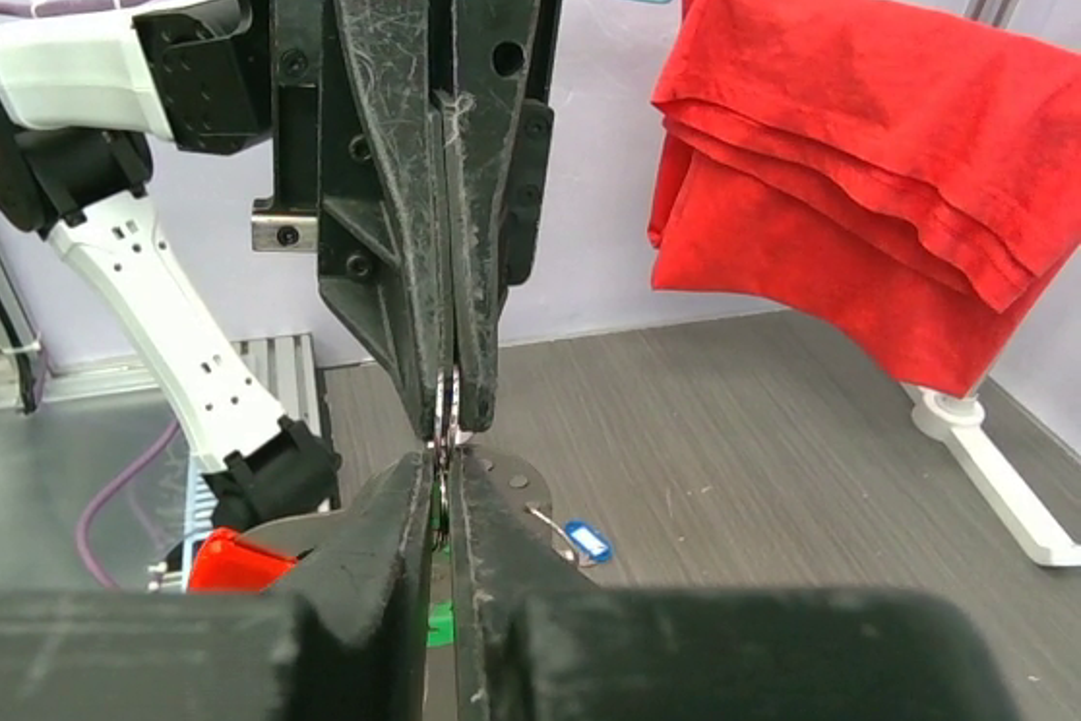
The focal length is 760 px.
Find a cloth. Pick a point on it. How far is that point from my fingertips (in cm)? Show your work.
Where the fingertips would meet: pixel (439, 470), depth ≈ 14.9 cm
Cloth: pixel (868, 171), depth ≈ 54.5 cm
Ahead = object depth - fingertip depth = 54.5 - 14.9 = 39.6 cm
Right of the fingertips ≈ 30.4 cm
Down from the fingertips ≈ -16.7 cm
Total distance = √(ahead² + right² + down²) = √(39.6² + 30.4² + (-16.7)²) = 52.6 cm
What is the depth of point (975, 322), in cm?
57.5
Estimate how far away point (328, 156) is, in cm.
18.5
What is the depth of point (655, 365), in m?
0.836
